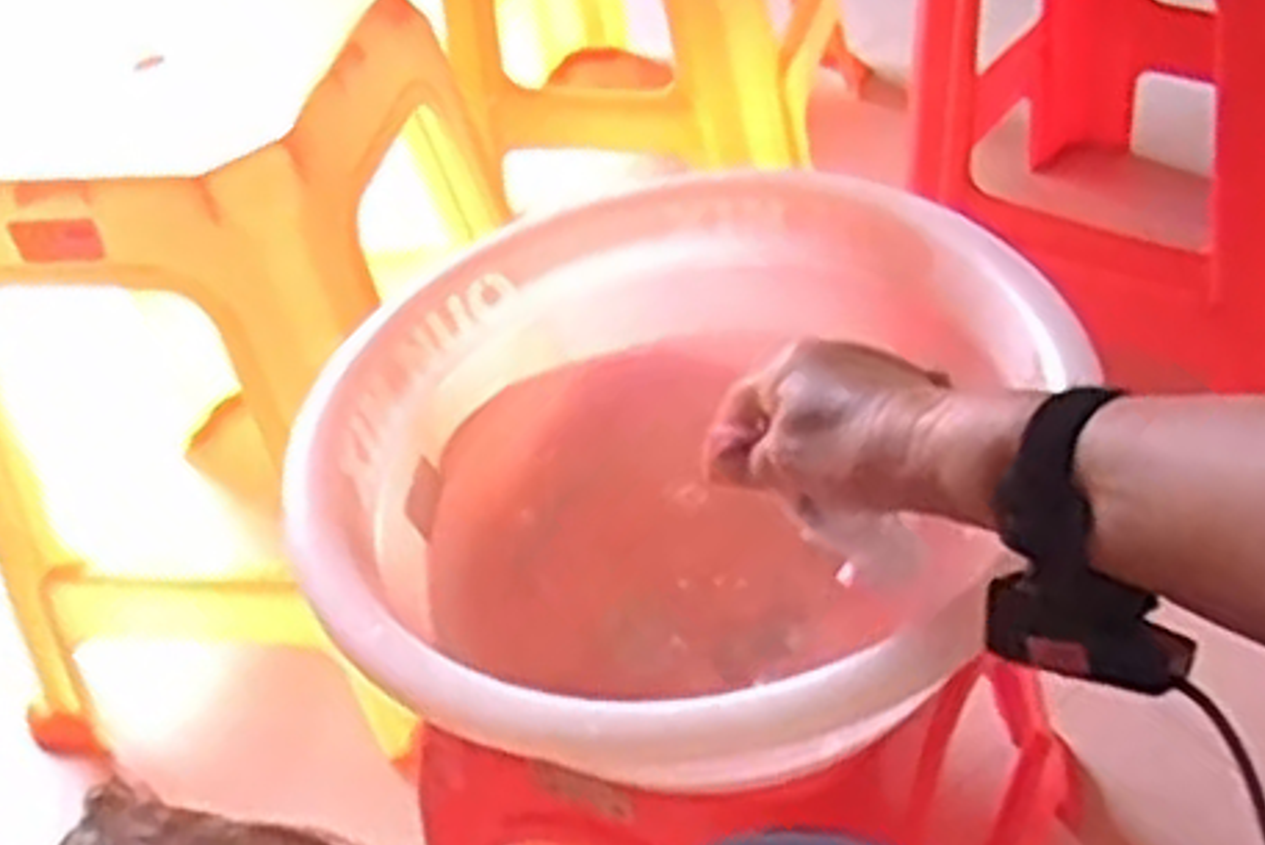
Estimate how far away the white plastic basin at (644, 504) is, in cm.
77.8
